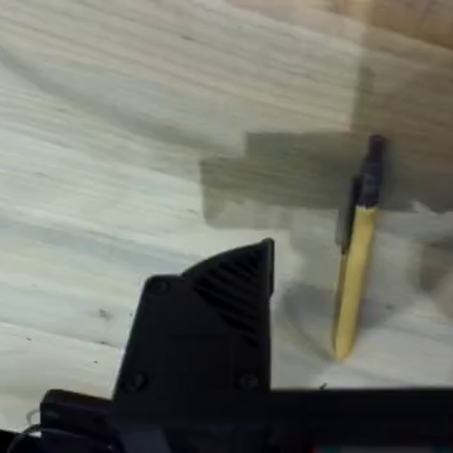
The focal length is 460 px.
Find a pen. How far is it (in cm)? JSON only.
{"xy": [357, 219], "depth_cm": 23.1}
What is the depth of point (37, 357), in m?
0.31
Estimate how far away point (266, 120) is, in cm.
21.1
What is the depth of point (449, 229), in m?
0.24
